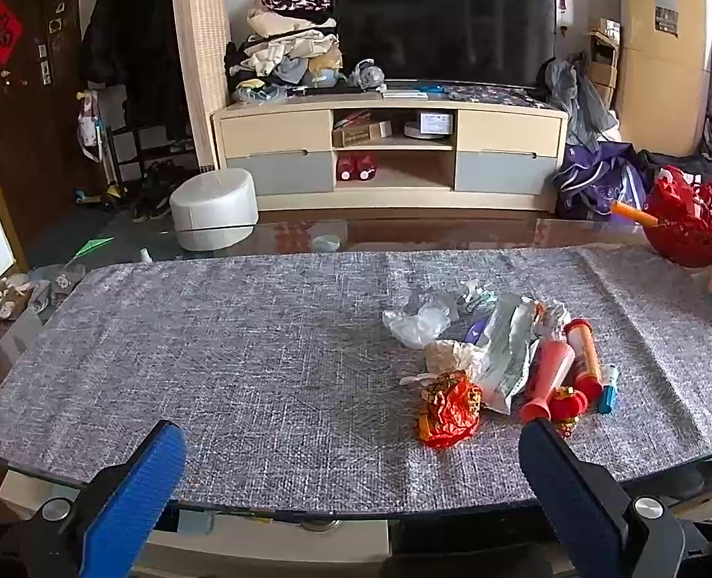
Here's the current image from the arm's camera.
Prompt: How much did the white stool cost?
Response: Can't tell from the photo.

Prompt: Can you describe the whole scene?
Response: A table with a cloth over it stands in a cluttered living room, with a pile of wrappers, crumpled tissue and small colourful items on its right side. Two gripper fingers with blue pads reach in from the bottom of the view. Behind the table are a TV on a low cabinet, a heap of clothes, a white stool and some cardboard boxes.

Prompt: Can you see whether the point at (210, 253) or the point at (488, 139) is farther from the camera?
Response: point at (488, 139)

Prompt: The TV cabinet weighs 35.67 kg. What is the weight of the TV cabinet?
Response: The TV cabinet weighs 35.67 kg.

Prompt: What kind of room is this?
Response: A cluttered living room.

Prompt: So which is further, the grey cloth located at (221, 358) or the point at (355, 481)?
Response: grey cloth located at (221, 358)

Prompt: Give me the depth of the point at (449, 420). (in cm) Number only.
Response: 31.7

